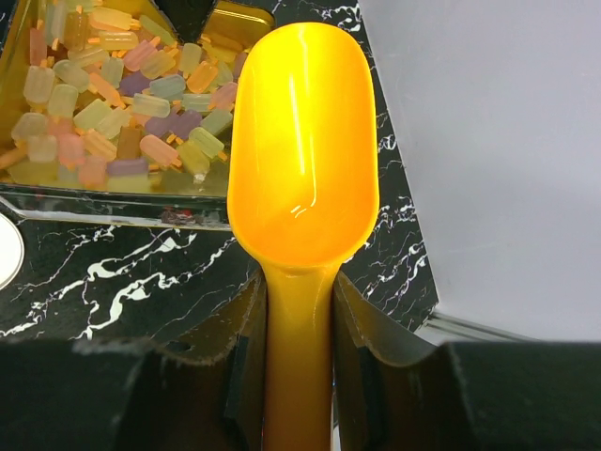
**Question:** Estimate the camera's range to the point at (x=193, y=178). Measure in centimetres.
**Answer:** Depth: 28.2 centimetres.

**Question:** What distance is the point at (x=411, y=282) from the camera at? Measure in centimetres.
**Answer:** It's roughly 73.5 centimetres from the lens.

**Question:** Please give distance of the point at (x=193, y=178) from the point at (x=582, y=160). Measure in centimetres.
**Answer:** I'd say 50.0 centimetres.

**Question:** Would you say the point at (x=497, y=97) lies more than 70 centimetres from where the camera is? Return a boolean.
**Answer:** false

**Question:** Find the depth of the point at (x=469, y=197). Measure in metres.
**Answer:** I'd say 0.632 metres.

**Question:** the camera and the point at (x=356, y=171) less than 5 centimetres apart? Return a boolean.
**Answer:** false

